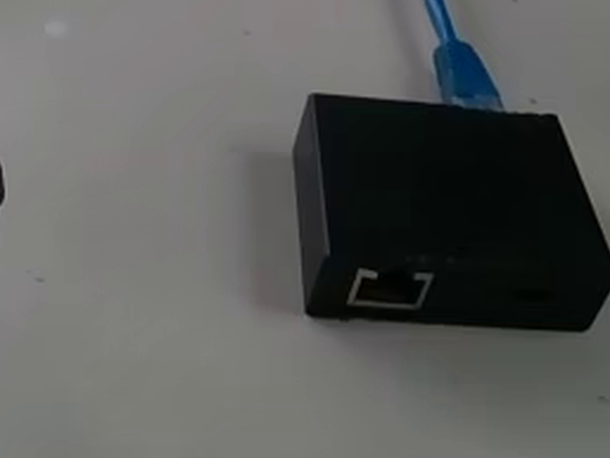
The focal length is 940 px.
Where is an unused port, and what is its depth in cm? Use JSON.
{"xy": [395, 290], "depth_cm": 16.2}
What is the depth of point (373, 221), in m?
0.162
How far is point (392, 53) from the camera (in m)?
0.224
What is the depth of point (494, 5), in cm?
23.7
